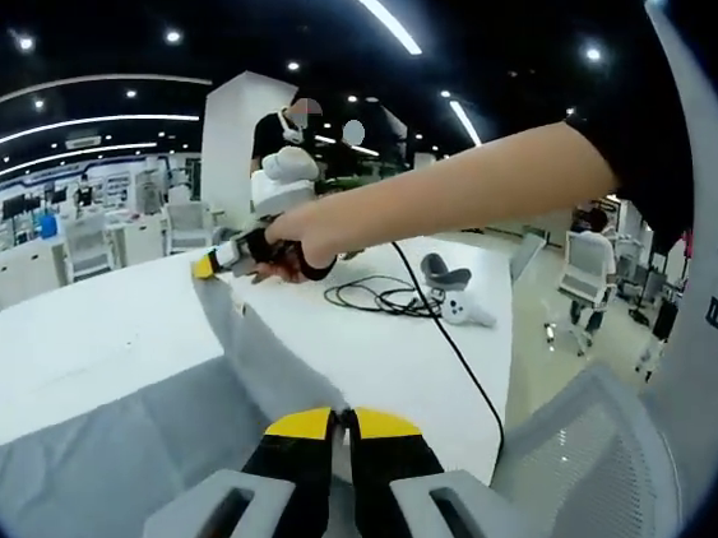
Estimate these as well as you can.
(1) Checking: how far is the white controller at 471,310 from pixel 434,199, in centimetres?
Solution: 46.3 cm.
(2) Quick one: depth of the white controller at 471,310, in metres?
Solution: 0.578 m.
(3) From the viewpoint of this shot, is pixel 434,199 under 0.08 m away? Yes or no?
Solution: No.
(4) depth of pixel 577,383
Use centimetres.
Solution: 20.7 cm.
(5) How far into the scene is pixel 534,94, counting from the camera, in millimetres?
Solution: 2767 mm.
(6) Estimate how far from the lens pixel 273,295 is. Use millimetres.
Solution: 658 mm.
